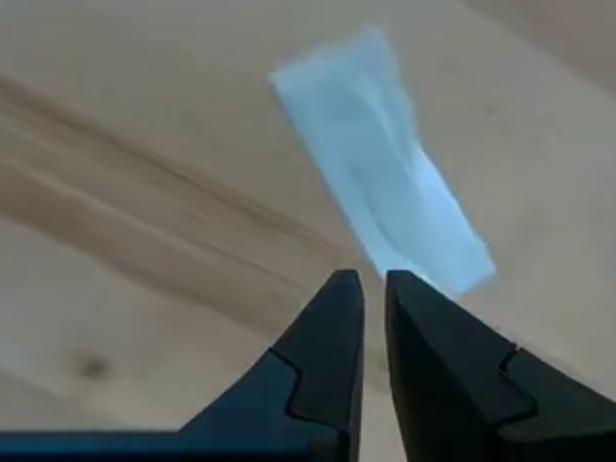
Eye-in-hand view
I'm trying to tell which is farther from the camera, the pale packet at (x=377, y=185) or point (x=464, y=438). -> pale packet at (x=377, y=185)
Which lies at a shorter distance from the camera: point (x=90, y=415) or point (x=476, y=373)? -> point (x=476, y=373)
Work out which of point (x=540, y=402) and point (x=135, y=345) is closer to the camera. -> point (x=540, y=402)
